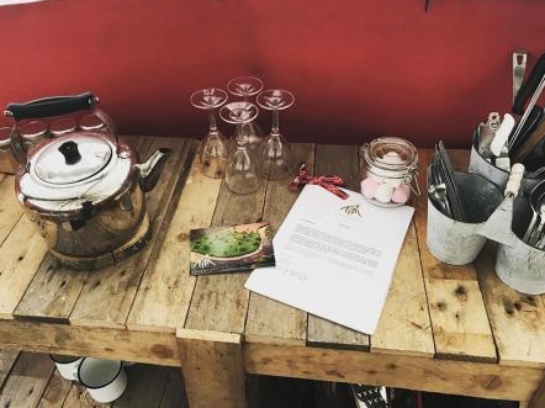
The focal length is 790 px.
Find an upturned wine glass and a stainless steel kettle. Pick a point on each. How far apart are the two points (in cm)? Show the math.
Upturned wine glass: pixel (275, 138), depth: about 139.9 cm
Stainless steel kettle: pixel (84, 186), depth: about 117.1 cm
Gap across the image: about 29.9 cm
Depth gap = 139.9 - 117.1 = 22.8 cm
Straight-line distance = sqrt(gap across the image^2 + depth gap^2) = sqrt(29.9^2 + 22.8^2) = 37.6 cm
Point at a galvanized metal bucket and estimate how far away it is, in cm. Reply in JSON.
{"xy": [503, 174], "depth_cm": 120.3}
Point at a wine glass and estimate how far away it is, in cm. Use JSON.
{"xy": [243, 149], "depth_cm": 138.7}
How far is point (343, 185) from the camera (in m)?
1.393
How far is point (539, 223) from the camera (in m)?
1.153
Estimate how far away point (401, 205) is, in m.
1.344
